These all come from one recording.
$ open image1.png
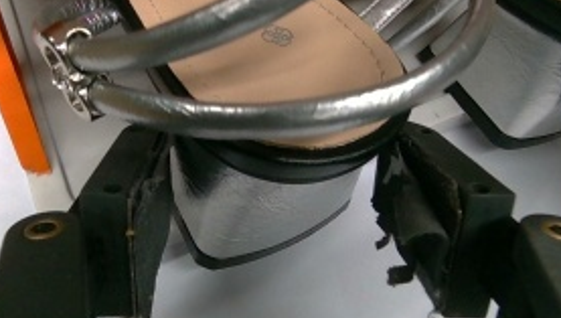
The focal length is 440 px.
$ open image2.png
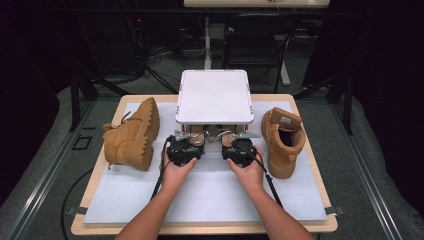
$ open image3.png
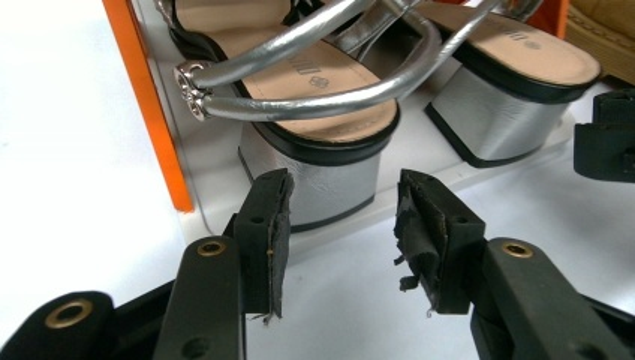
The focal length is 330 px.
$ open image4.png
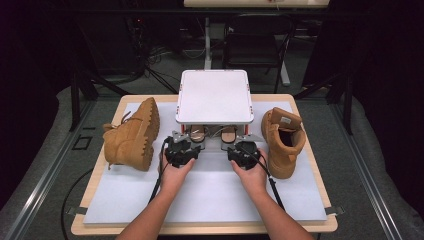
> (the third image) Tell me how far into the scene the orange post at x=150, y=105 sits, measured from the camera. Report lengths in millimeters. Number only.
119
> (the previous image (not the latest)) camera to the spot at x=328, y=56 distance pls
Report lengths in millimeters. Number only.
131
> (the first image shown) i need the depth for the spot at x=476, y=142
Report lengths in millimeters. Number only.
177
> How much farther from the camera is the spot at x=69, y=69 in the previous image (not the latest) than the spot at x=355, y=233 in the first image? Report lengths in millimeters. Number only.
45
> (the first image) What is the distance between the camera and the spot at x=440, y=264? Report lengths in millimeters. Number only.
78
